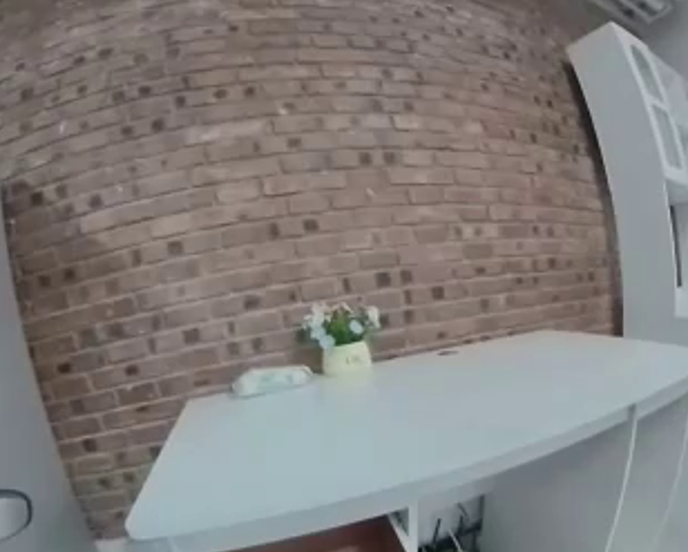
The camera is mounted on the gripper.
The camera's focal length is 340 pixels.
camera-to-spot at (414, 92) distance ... 113 centimetres.
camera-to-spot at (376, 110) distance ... 107 centimetres.
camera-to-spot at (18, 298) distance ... 66 centimetres.
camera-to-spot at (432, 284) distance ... 106 centimetres.
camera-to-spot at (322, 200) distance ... 98 centimetres.
